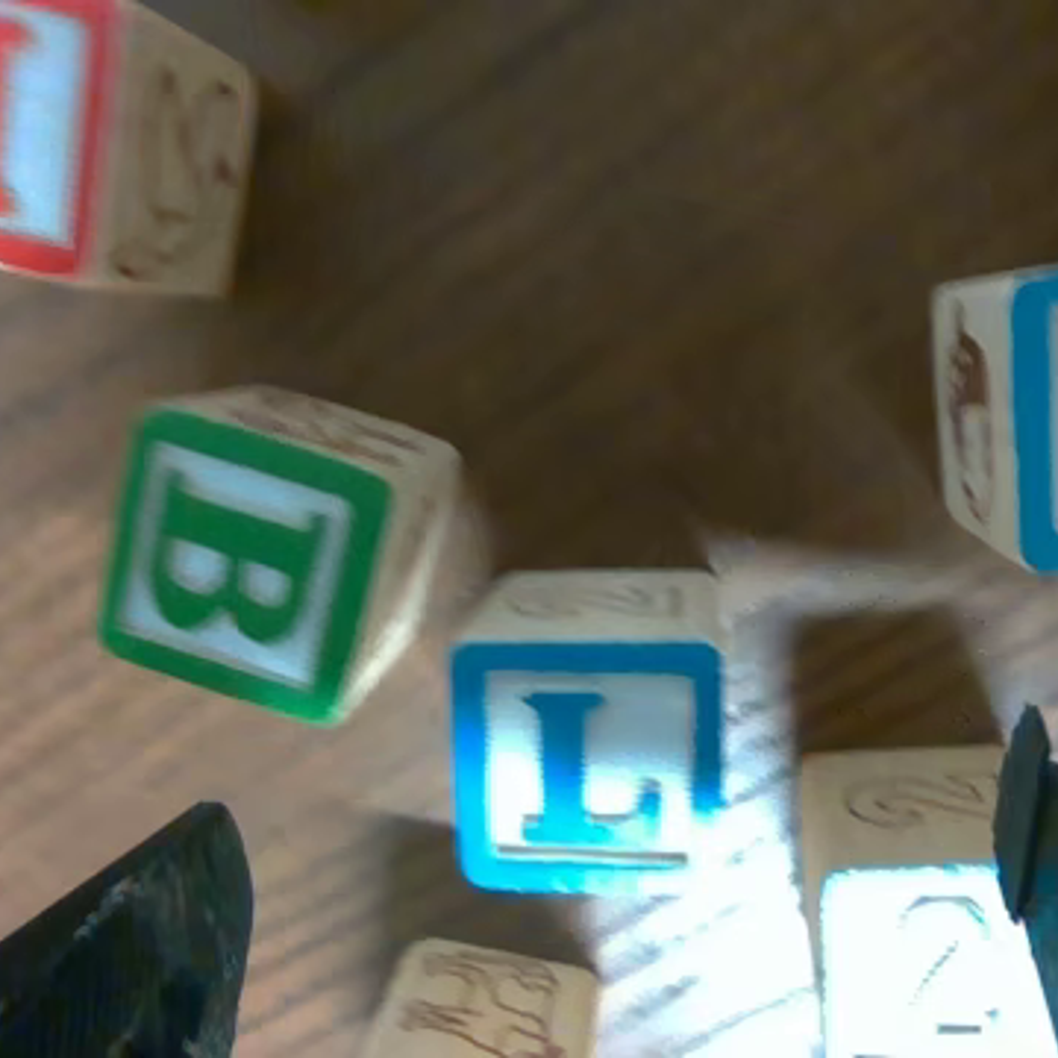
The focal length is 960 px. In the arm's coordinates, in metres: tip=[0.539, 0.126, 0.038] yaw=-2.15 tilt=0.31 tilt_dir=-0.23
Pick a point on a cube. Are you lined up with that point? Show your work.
Cube: pixel (586, 656)
Going straight down, the gripper lands at: (613, 829)
Error right in the picture ≈ -0.003 m
Error up in the picture ≈ 0.019 m
Picture right, in the arm's axes = (cos(yaw), sin(yaw)) = (cos(-2.15), sin(-2.15)) = (-0.547, -0.837)
Picture up, in the arm's axes = (-sin(yaw), cos(yaw)) = (0.837, -0.547)
Move = error right * picture right + error up * picture up = -0.003 * (-0.547, -0.837) + 0.019 * (0.837, -0.547) = (0.018, -0.008) m
Goal = tip + move = (0.539, 0.126) + (0.018, -0.008) = (0.557, 0.118) m
Length of the move = sqrt(0.018^2 + (-0.008)^2) = 0.01970 m
Lined up (within 0.02 m)? 0.01970 < 0.02, so yes
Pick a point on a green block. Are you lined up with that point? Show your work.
Green block: pixel (251, 515)
Going straight down, the gripper lands at: (613, 829)
Error right in the picture ≈ -0.039 m
Error up in the picture ≈ 0.034 m
Picture right, in the arm's axes = (cos(yaw), sin(yaw)) = (cos(-2.15), sin(-2.15)) = (-0.547, -0.837)
Picture up, in the arm's axes = (-sin(yaw), cos(yaw)) = (0.837, -0.547)
Move = error right * picture right + error up * picture up = -0.039 * (-0.547, -0.837) + 0.034 * (0.837, -0.547) = (0.050, 0.014) m
Goal = tip + move = (0.539, 0.126) + (0.050, 0.014) = (0.589, 0.140) m
Length of the move = sqrt(0.050^2 + 0.014^2) = 0.052 m
Lined up (within 0.02 m)? 0.052 >= 0.02, so no
